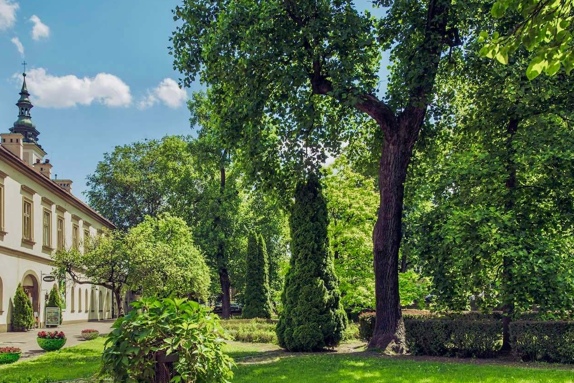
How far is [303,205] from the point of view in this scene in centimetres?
1729

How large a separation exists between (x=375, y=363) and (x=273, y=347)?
681 cm

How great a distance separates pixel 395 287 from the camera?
49.9 feet

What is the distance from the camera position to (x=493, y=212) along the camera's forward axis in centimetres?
1319

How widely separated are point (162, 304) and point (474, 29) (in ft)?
43.6

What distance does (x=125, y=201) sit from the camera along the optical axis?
51440 millimetres

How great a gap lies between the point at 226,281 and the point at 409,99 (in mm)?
29226

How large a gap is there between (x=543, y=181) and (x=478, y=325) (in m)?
4.30

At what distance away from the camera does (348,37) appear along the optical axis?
13996 mm

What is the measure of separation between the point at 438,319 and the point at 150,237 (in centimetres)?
1628

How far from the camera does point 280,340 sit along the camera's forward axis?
1682 cm

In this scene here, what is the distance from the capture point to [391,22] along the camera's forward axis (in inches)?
621

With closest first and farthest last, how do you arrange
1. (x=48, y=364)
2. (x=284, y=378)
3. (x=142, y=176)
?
1. (x=284, y=378)
2. (x=48, y=364)
3. (x=142, y=176)

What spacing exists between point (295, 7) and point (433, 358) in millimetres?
10070

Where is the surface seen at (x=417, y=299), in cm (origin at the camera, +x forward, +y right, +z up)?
(2320, 578, -477)

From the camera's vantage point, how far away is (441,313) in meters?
15.2

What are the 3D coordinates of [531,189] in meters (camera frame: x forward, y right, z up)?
(14.63, 6.83, 0.05)

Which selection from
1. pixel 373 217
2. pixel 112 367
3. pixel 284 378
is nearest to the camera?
pixel 112 367

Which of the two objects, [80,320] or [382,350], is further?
[80,320]

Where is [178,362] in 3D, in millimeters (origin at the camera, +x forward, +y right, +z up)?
(4684, -963, -1520)

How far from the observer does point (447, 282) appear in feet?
46.2

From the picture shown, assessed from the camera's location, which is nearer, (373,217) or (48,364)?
(48,364)
